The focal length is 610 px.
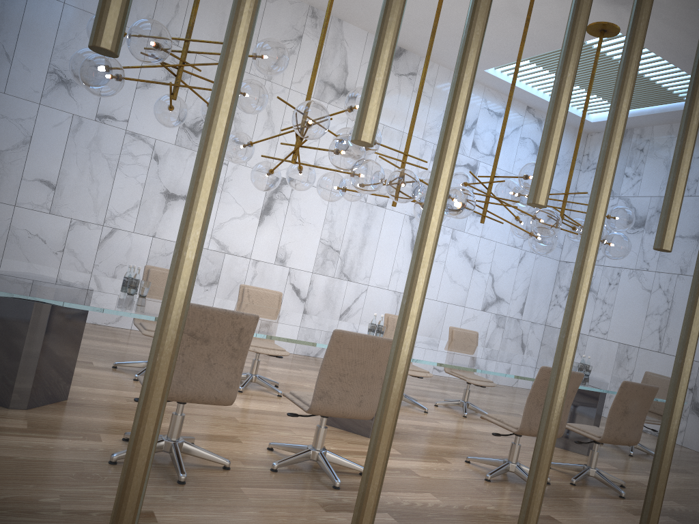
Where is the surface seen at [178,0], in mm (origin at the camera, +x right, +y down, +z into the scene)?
(-2218, -3395, 7851)

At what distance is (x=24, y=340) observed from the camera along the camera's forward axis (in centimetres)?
393

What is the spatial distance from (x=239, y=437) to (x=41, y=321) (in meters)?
1.58

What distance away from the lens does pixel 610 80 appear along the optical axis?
9.17 metres

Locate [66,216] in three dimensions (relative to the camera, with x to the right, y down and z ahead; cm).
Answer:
(-349, -56, 746)

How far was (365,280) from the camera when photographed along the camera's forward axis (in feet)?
31.3

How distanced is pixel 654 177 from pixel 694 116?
1048 centimetres

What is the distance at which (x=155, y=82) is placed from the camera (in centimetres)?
438

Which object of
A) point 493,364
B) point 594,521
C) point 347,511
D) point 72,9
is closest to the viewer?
point 347,511

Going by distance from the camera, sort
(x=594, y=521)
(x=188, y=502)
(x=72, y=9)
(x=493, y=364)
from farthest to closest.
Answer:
(x=72, y=9) → (x=493, y=364) → (x=594, y=521) → (x=188, y=502)

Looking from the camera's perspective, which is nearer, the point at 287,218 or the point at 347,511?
the point at 347,511

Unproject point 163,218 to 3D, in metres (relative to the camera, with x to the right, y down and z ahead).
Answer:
(-2.46, -0.57, 8.01)

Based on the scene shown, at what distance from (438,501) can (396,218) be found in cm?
612

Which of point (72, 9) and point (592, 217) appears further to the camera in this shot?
point (72, 9)

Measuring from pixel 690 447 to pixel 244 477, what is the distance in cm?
762

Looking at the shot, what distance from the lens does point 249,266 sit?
862cm

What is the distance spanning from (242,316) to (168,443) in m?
0.92

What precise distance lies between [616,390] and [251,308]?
3564mm

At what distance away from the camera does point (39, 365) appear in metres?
4.01

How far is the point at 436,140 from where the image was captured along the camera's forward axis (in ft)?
32.6

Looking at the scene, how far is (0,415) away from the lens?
377 cm

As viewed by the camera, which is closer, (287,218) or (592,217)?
(592,217)

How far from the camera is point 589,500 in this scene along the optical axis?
4.89 m
